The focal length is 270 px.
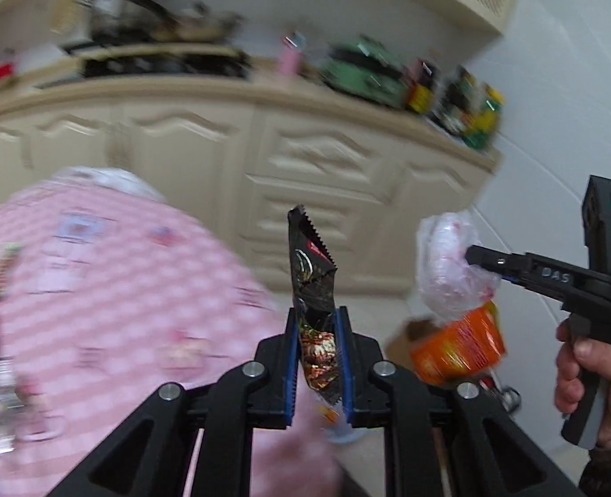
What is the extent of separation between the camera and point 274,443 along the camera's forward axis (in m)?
0.15

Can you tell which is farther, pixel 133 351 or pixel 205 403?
pixel 133 351

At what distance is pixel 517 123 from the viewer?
2.199 feet

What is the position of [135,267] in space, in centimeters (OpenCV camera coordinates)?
(-16.5, 1.9, 23.0)

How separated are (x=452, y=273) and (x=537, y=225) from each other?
2.416ft

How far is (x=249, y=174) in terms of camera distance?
2.443 ft

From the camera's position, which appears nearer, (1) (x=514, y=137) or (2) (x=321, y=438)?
(2) (x=321, y=438)

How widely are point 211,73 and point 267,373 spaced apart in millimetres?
820

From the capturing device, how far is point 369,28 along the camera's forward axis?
875 millimetres

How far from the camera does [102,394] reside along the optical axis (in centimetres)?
13.7

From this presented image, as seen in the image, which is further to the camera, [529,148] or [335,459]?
[529,148]

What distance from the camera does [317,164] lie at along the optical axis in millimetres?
748

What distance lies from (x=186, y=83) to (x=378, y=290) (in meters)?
1.11

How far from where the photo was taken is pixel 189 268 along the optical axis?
0.810 feet

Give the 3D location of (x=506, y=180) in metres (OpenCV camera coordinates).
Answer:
(0.697, -0.236, 0.745)

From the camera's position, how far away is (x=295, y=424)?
16.6cm

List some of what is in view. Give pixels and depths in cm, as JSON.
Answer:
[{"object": "dark snack wrapper", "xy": [310, 287], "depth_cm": 12.0}]

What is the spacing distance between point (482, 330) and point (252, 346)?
871 millimetres
